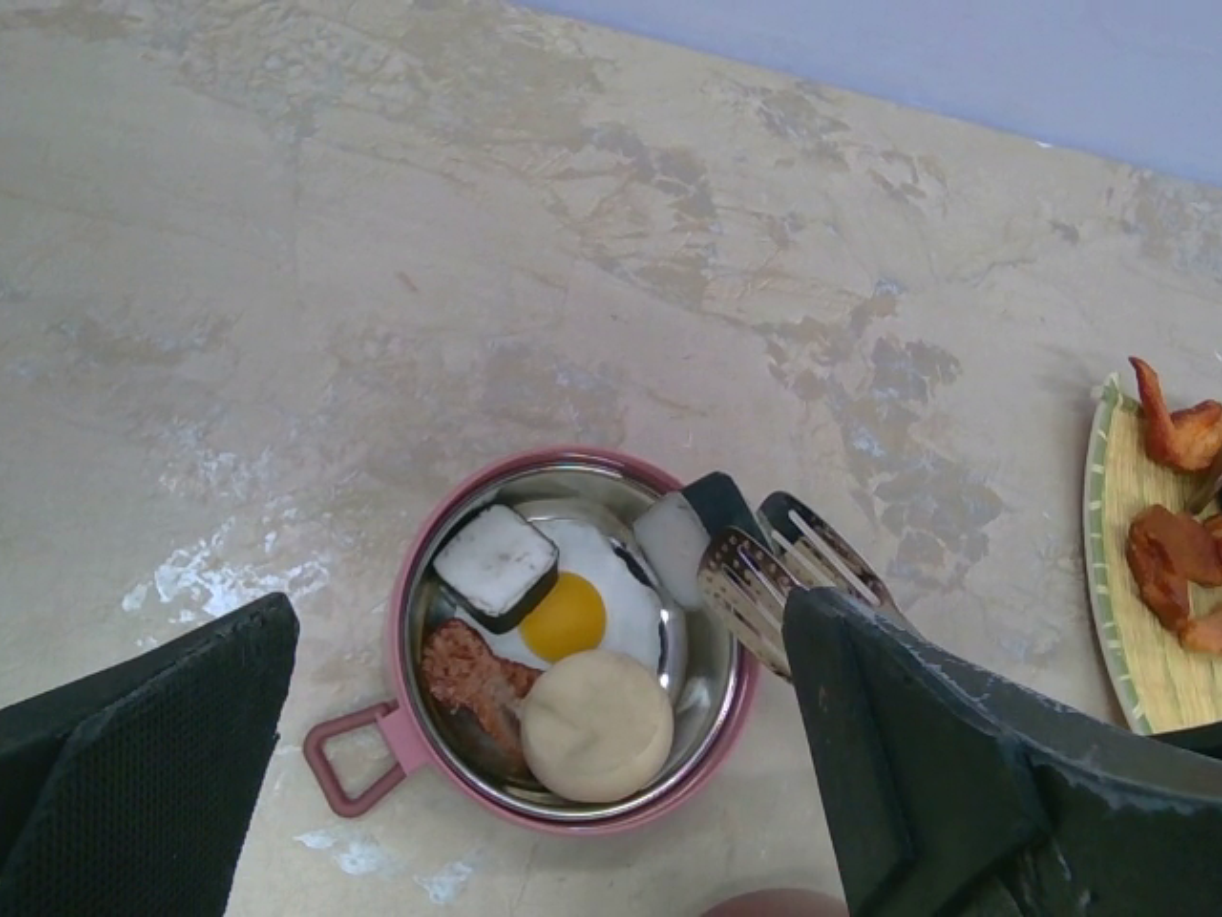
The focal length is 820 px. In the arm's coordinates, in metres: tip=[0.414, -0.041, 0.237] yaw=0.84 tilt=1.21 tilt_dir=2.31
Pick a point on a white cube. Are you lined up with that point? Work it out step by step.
White cube: at (497, 556)
Spot straight below the gripper: (448, 692)
Error right in the picture ≈ 0.016 m
Error up in the picture ≈ 0.053 m
Picture right, in the arm's axes = (cos(yaw), sin(yaw)) = (cos(0.84), sin(0.84)) = (0.667, 0.745)
Picture up, in the arm's axes = (-sin(yaw), cos(yaw)) = (-0.745, 0.667)
Move = error right * picture right + error up * picture up = 0.016 * (0.667, 0.745) + 0.053 * (-0.745, 0.667) = (-0.029, 0.047) m
New position = tip + move = (0.414, -0.041) + (-0.029, 0.047) = (0.385, 0.006) m
Distance to move = sqrt((-0.029)^2 + 0.047^2) = 0.055 m
Lined up (within 0.02 m)? 0.055 >= 0.02, so no
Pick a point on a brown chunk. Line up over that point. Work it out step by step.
Brown chunk: at (461, 669)
Spot straight below the gripper: (448, 692)
Error right in the picture ≈ 0.005 m
Error up in the picture ≈ 0.010 m
Picture right, in the arm's axes = (cos(yaw), sin(yaw)) = (cos(0.84), sin(0.84)) = (0.667, 0.745)
Picture up, in the arm's axes = (-sin(yaw), cos(yaw)) = (-0.745, 0.667)
Move = error right * picture right + error up * picture up = 0.005 * (0.667, 0.745) + 0.010 * (-0.745, 0.667) = (-0.004, 0.010) m
New position = tip + move = (0.414, -0.041) + (-0.004, 0.010) = (0.410, -0.031) m
Distance to move = sqrt((-0.004)^2 + 0.010^2) = 0.011 m
Lined up before the move (within 0.02 m)? 0.011 < 0.02, so yes
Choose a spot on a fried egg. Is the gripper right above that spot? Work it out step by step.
Fried egg: at (579, 604)
Spot straight below the gripper: (448, 692)
Error right in the picture ≈ 0.054 m
Error up in the picture ≈ 0.038 m
Picture right, in the arm's axes = (cos(yaw), sin(yaw)) = (cos(0.84), sin(0.84)) = (0.667, 0.745)
Picture up, in the arm's axes = (-sin(yaw), cos(yaw)) = (-0.745, 0.667)
Move = error right * picture right + error up * picture up = 0.054 * (0.667, 0.745) + 0.038 * (-0.745, 0.667) = (0.008, 0.066) m
New position = tip + move = (0.414, -0.041) + (0.008, 0.066) = (0.422, 0.025) m
Distance to move = sqrt(0.008^2 + 0.066^2) = 0.066 m
Lined up (within 0.02 m)? 0.066 >= 0.02, so no
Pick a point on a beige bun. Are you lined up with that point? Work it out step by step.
Beige bun: at (598, 723)
Spot straight below the gripper: (448, 692)
Error right in the picture ≈ 0.053 m
Error up in the picture ≈ -0.013 m
Picture right, in the arm's axes = (cos(yaw), sin(yaw)) = (cos(0.84), sin(0.84)) = (0.667, 0.745)
Picture up, in the arm's axes = (-sin(yaw), cos(yaw)) = (-0.745, 0.667)
Move = error right * picture right + error up * picture up = 0.053 * (0.667, 0.745) + (-0.013) * (-0.745, 0.667) = (0.045, 0.031) m
New position = tip + move = (0.414, -0.041) + (0.045, 0.031) = (0.459, -0.010) m
Distance to move = sqrt(0.045^2 + 0.031^2) = 0.055 m
Lined up (within 0.02 m)? 0.055 >= 0.02, so no
